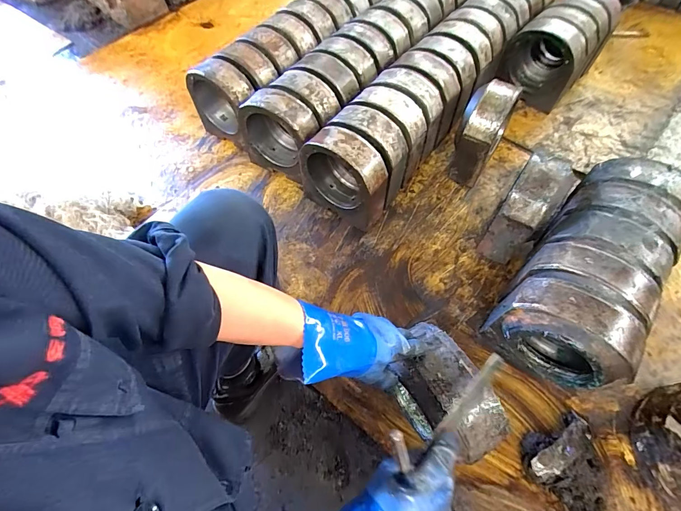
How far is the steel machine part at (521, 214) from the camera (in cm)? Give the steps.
Edges: (560, 158), (496, 262)
Physical size ≈ 29.4 cm
Size in the image = √((560 − 496)² + (262 − 158)²) = 122 px
Focal length ≈ 350 px
Distance = focal length × physical size ÷ size in the image = 350 × 29.4 ÷ 122 = 84.3 cm
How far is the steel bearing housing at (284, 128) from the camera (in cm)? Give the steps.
Edges: (242, 105), (312, 136)
Physical size ≈ 21.4 cm
Size in the image = √((312 − 242)² + (136 − 105)²) = 77 px
Distance = focal length × physical size ÷ size in the image = 350 × 21.4 ÷ 77 = 97.3 cm
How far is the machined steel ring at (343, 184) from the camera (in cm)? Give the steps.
Edges: (301, 149), (385, 203)
Physical size ≈ 26.0 cm
Size in the image = √((385 − 301)² + (203 − 149)²) = 100 px
Distance = focal length × physical size ÷ size in the image = 350 × 26.0 ÷ 100 = 91.0 cm
